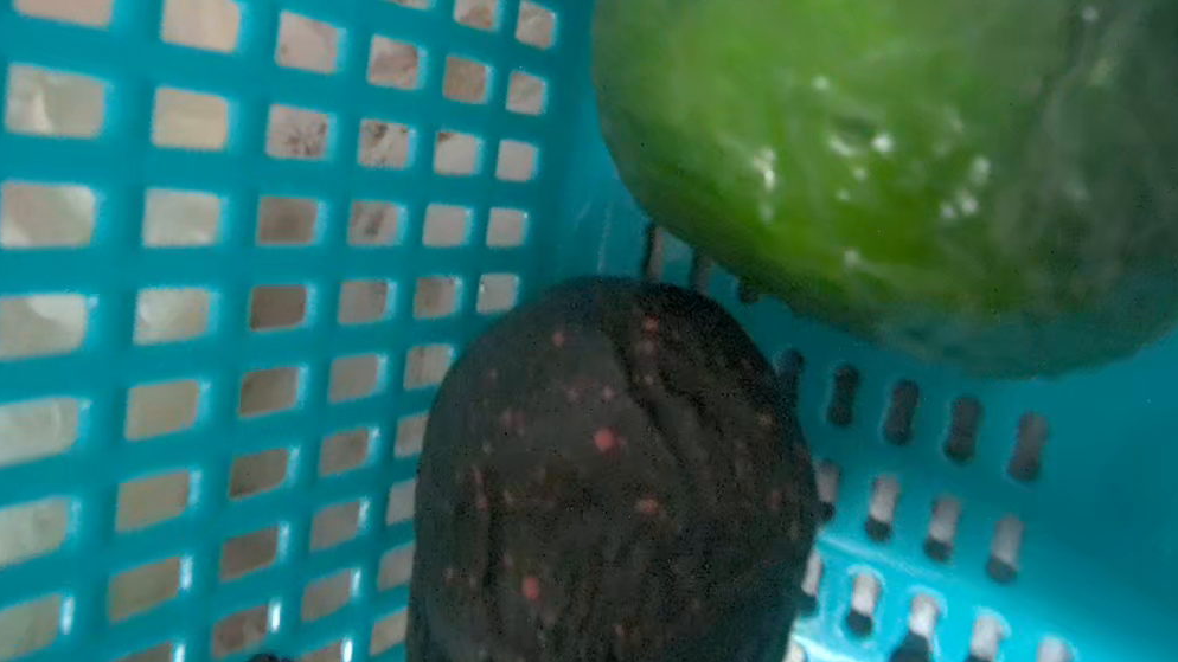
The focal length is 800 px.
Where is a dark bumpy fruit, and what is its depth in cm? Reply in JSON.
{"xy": [614, 520], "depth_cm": 9.1}
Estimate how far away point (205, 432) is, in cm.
9.5
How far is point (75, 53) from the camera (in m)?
0.077
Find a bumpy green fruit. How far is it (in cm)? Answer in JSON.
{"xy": [922, 101], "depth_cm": 7.4}
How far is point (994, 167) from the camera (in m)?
0.073
